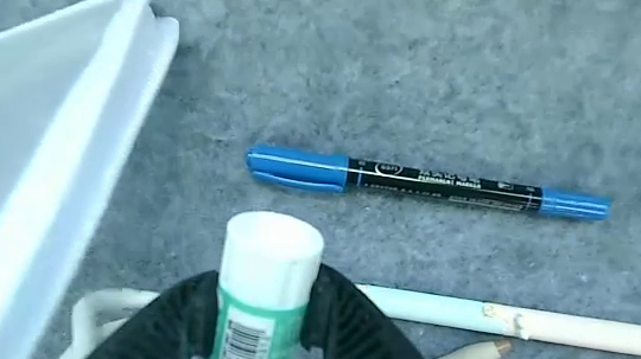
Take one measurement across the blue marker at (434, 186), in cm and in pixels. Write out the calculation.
Physical size ≈ 13.7 cm
Edge pixels: (246, 162), (607, 209)
Apparent size = √((607 − 246)² + (209 − 162)²) = 364 px
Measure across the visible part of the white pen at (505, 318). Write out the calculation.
Physical size ≈ 1.2 cm
Edge pixels: (503, 336), (507, 305)
Apparent size = √((507 − 503)² + (336 − 305)²) = 31 px
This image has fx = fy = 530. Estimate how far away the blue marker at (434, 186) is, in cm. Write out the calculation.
Depth = focal length × physical size ÷ apparent size = 530 × 13.7 ÷ 364 = 19.9 cm
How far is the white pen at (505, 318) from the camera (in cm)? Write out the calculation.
Depth = focal length × physical size ÷ apparent size = 530 × 1.2 ÷ 31 = 20.5 cm
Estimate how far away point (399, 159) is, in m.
0.212
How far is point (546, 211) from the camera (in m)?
0.203
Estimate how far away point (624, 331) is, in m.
0.210
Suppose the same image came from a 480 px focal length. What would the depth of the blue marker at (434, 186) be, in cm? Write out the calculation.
Depth = focal length × physical size ÷ apparent size = 480 × 13.7 ÷ 364 = 18.1 cm
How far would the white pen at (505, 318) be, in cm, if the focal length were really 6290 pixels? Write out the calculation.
Depth = focal length × physical size ÷ apparent size = 6290 × 1.2 ÷ 31 = 243.5 cm
